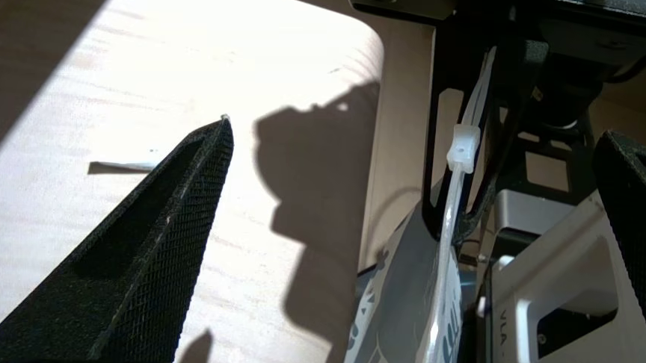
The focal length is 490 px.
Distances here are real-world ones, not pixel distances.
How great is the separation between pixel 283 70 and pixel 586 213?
257mm

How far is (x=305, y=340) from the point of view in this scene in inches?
10.32

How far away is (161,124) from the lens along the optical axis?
314 mm

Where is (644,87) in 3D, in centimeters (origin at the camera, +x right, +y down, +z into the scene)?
(108.3, -31.4, 151.6)

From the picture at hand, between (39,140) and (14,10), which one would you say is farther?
(14,10)

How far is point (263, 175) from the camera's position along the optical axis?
0.31 metres

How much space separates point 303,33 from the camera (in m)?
0.39

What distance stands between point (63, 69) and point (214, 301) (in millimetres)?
179

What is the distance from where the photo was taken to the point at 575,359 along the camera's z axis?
13.22 inches

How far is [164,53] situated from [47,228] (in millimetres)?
141

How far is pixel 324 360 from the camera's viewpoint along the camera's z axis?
0.26 m

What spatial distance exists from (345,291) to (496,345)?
0.847ft

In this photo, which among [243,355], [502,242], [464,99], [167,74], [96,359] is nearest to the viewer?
[96,359]

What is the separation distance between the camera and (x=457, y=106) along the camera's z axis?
0.16 metres

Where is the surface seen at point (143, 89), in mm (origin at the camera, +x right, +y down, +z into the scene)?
(-115, -60, 325)

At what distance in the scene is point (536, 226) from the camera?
53.1 centimetres

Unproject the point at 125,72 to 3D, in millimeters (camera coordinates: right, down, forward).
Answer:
(-127, -72, 329)

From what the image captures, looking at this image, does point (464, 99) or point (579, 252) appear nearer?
point (464, 99)

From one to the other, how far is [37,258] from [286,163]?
0.462 feet

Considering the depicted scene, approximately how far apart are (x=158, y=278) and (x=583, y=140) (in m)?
0.66

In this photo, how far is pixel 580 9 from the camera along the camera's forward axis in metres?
0.14

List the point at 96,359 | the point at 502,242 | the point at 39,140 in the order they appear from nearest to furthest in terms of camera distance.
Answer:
the point at 96,359 < the point at 39,140 < the point at 502,242
